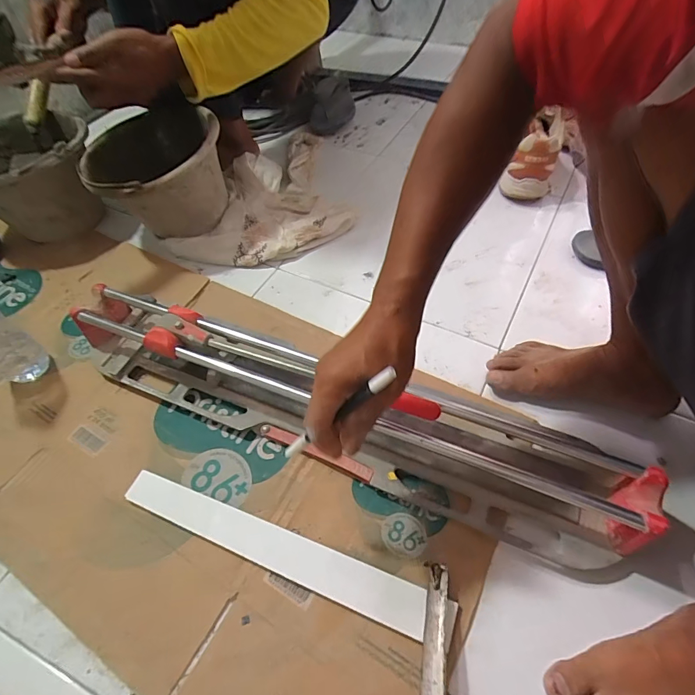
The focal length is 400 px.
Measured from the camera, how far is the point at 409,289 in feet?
1.07

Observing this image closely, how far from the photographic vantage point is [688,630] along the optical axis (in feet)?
1.12

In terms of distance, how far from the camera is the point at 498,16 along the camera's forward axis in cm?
29.9

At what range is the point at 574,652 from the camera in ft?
1.28

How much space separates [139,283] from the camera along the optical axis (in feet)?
2.45

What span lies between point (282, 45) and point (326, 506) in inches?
28.66

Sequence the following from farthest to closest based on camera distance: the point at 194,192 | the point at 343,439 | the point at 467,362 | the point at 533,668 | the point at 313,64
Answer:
the point at 313,64 > the point at 194,192 > the point at 467,362 > the point at 533,668 > the point at 343,439

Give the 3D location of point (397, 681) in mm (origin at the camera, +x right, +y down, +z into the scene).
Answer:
(47, 313, 378)

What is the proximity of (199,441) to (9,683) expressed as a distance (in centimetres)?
28.7

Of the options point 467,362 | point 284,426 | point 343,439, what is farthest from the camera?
point 467,362

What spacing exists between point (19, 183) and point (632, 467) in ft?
3.30

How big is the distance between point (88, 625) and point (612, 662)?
0.52 meters

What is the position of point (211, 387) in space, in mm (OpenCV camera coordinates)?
(-192, 57, 565)

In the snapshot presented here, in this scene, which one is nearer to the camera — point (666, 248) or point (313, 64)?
point (666, 248)

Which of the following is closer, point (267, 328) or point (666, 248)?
point (666, 248)

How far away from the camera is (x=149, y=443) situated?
0.55 metres

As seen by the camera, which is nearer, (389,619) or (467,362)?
(389,619)

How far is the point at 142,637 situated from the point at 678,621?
1.684ft

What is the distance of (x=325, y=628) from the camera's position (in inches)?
15.96

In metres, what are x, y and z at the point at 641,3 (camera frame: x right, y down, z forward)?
(0.157, -0.183, 0.214)

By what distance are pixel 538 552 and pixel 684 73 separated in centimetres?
41.7

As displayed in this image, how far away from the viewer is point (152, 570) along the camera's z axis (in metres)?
0.45

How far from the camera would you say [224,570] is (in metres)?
0.44
